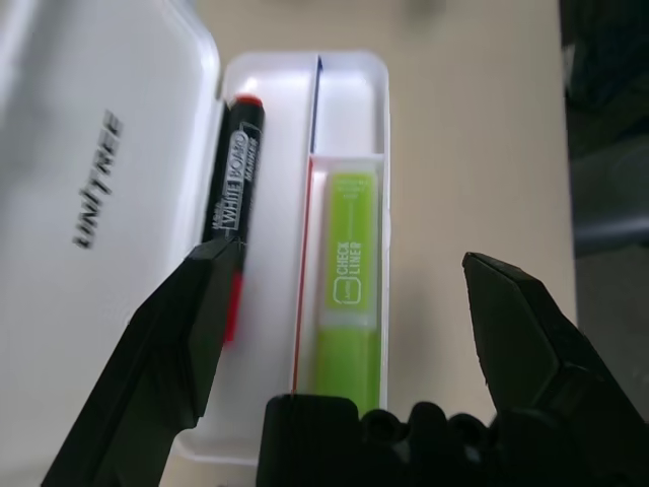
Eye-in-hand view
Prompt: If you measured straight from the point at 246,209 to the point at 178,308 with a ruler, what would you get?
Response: 110 mm

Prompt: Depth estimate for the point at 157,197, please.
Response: 175 mm

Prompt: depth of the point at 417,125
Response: 207 mm

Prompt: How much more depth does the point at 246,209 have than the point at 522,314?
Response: 100 mm

